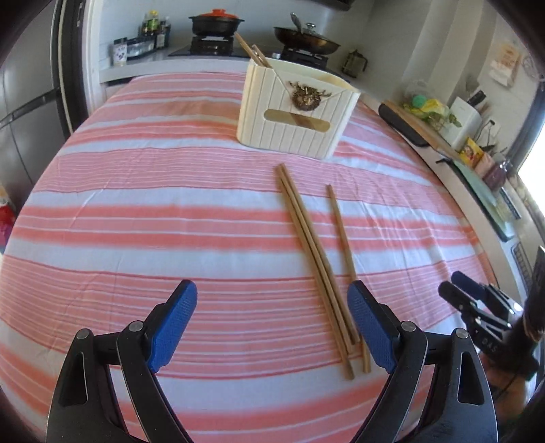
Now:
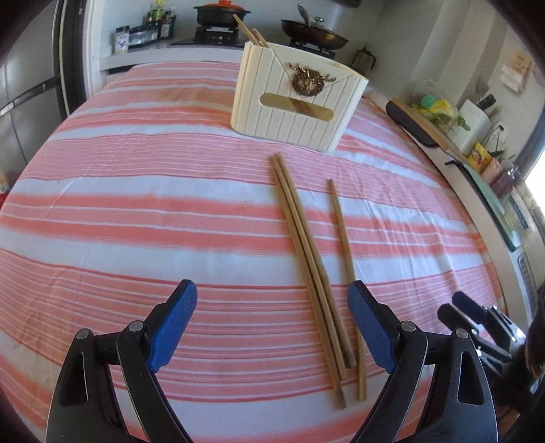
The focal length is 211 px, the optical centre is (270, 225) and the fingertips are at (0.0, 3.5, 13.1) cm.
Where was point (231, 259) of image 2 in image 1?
[250, 257]
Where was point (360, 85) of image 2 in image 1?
[353, 98]
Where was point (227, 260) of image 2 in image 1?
[246, 258]
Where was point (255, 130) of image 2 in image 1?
[260, 142]
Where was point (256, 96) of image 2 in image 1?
[260, 112]
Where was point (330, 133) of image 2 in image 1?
[327, 142]
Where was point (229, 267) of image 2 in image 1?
[249, 264]
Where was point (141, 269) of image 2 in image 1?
[173, 270]
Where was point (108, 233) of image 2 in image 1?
[137, 241]
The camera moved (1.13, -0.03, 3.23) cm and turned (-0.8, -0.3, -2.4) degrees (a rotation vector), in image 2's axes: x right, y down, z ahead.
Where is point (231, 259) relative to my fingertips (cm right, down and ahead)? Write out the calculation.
In image 1: (250, 257)
Lens distortion: small
Without the rotation = (250, 257) rotated by (0.8, 0.3, 2.4) degrees = (250, 253)
Shift in x = 250 − 231 = 19 px
Pixels from centre = 250 − 270 = -20 px
Depth = (focal length × move right − pixels from centre × move ahead) ÷ shift = (211 × 1.13 − (-20) × 3.23) ÷ 19 = (238.43 − (-64.6)) ÷ 19 = 303.03 ÷ 19 = 15.9 cm
Right of the camera = (x − centre x) × depth ÷ focal length = (231 − 270) × 15.9 ÷ 211 = -2.9 cm
Down from the camera = (y − centre y) × depth ÷ focal length = (259 − 225) × 15.9 ÷ 211 = 2.6 cm
From the fingertips = (right, down, depth) − fingertips = (-2.9, 2.6, 15.9) − (0.0, 3.5, 13.1) = (-2.9, -0.9, 2.8) cm
Between the fingers? no
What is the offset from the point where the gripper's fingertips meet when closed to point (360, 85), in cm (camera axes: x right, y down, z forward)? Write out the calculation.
In image 1: (353, 98)
Lens distortion: too large to triangulate
Depth ≈ 20.0 cm
Right of the camera ≈ 11.1 cm
Down from the camera ≈ -17.4 cm
From the fingertips = (right, down, depth) − fingertips = (11.1, -17.4, 20.0) − (0.0, 3.5, 13.1) = (11.1, -20.9, 6.9) cm
Between the fingers? no
